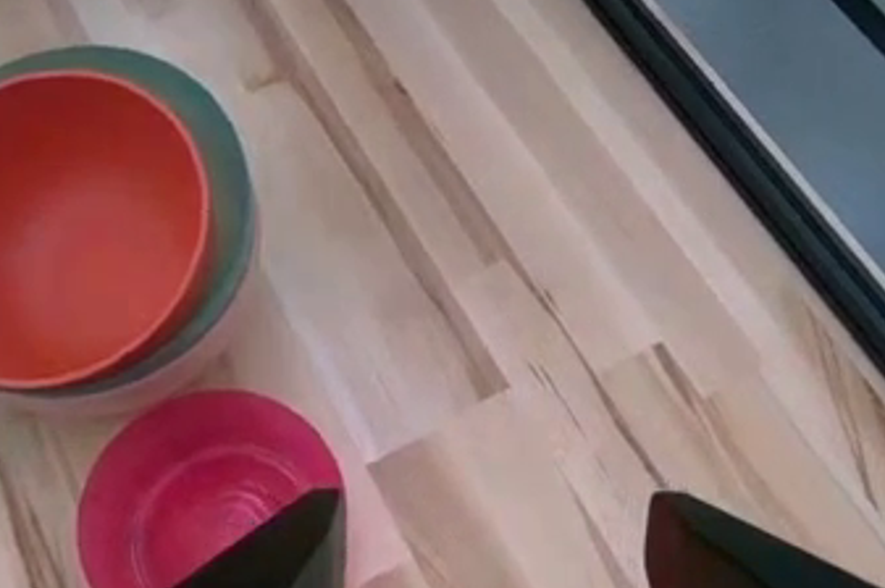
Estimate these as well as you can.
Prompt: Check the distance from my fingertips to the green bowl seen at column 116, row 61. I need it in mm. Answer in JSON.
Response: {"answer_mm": 375}

